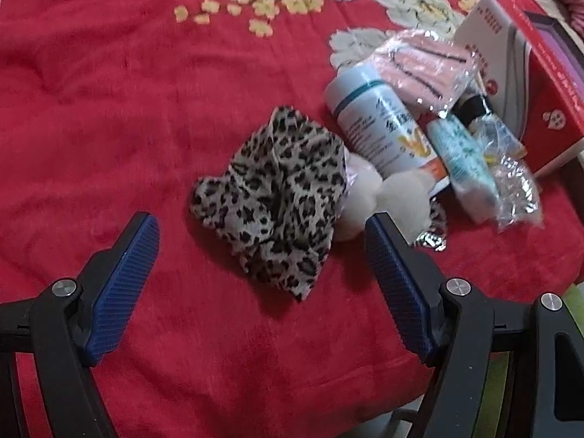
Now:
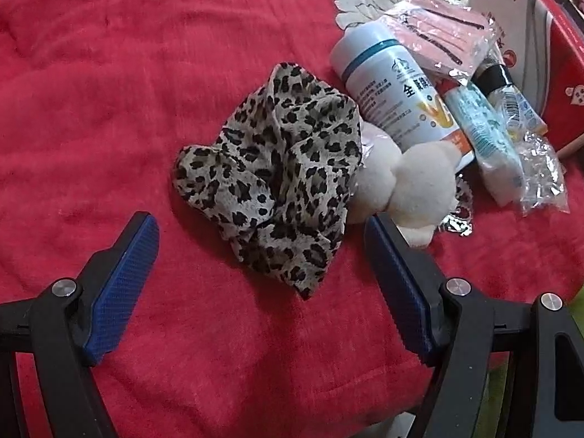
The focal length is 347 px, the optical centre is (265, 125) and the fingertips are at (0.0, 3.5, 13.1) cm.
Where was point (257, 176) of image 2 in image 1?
[260, 202]
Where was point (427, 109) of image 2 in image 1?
[407, 142]
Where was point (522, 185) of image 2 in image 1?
[496, 205]
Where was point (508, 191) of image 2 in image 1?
[482, 211]
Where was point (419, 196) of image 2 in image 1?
[395, 217]
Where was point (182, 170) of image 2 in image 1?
[197, 197]
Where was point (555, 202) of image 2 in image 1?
[530, 219]
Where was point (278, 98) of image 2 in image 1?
[276, 137]
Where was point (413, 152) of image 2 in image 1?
[391, 180]
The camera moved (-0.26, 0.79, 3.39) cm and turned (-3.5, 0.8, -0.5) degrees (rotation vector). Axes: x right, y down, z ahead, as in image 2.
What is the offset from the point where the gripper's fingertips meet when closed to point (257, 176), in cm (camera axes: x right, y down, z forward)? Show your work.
In image 1: (260, 202)
Lens distortion: small
Without the rotation = (260, 202) rotated by (3.5, -0.8, 0.5) degrees = (255, 180)
Disparity in y = 180 - 176 = 4 px, too small to triangulate
Estimated depth ~ 15.5 cm
Right of the camera = (x - centre x) * depth / focal length = (257 - 265) * 15.5 / 347 = -0.4 cm
Down from the camera = (y - centre y) * depth / focal length = (176 - 125) * 15.5 / 347 = 2.3 cm
From the fingertips = (right, down, depth) - fingertips = (-0.4, 2.3, 15.5) - (0.0, 3.5, 13.1) = (-0.4, -1.2, 2.4) cm
Between the fingers? no
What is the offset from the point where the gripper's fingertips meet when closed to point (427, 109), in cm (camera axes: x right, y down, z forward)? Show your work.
In image 1: (407, 142)
Lens distortion: too large to triangulate
Estimated depth ~ 18.4 cm
Right of the camera ~ 9.4 cm
Down from the camera ~ -0.9 cm
From the fingertips = (right, down, depth) - fingertips = (9.4, -0.9, 18.4) - (0.0, 3.5, 13.1) = (9.4, -4.4, 5.3) cm
Between the fingers? no
